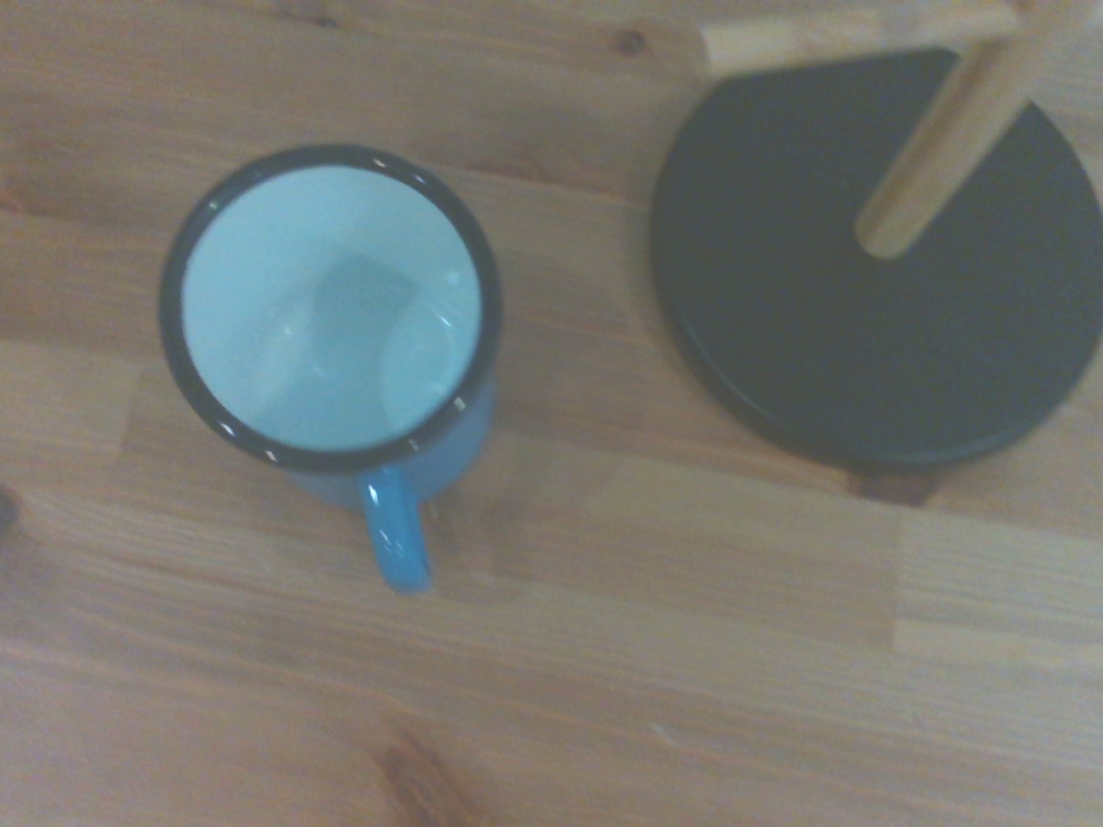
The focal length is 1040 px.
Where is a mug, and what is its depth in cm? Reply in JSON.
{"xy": [331, 292], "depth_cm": 34.8}
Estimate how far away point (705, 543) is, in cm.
34.6
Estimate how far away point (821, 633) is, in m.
0.34
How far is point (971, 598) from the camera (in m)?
0.34
